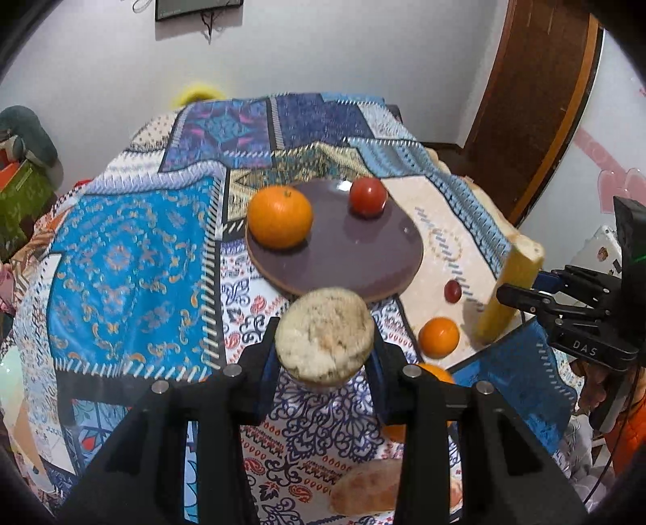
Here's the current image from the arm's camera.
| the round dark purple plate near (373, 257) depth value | 26.5 cm |
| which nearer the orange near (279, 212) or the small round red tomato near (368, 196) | the orange |
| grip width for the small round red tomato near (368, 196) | 4.6 cm |
